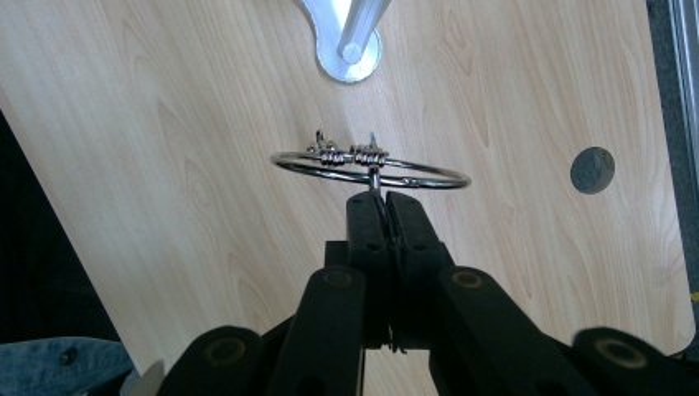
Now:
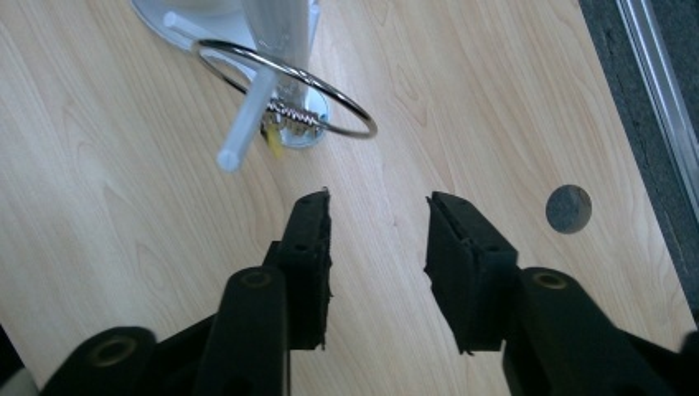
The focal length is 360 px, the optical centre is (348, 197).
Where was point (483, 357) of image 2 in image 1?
hidden
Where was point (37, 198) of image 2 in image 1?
[95, 107]
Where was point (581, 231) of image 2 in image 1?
[600, 193]
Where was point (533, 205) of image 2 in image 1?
[559, 163]
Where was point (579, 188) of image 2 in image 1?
[605, 152]
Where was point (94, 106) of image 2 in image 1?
[153, 20]
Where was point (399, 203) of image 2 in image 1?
[435, 147]
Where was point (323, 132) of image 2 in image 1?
[371, 70]
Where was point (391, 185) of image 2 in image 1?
[429, 129]
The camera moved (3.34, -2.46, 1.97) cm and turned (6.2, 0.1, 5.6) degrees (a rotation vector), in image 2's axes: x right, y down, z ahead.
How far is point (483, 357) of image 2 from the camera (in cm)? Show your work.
Match in image 1: hidden, so can't triangulate
Depth by eye: about 35.5 cm
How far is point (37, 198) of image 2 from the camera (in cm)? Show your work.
Match in image 1: (95, 107)
Lens distortion: small
Without the rotation = (95, 107) rotated by (-6.2, -0.1, -5.6) degrees = (93, 172)
Disparity in x = 93 - 37 = 56 px
Pixels from centre = 93 - 348 = -255 px
Depth = (focal length * move right - pixels from centre * move ahead) / disparity = (360 * 3.34 - (-255) * 1.97) / 56 = (1202.4 - (-502.35)) / 56 = 1704.75 / 56 = 30.4 cm
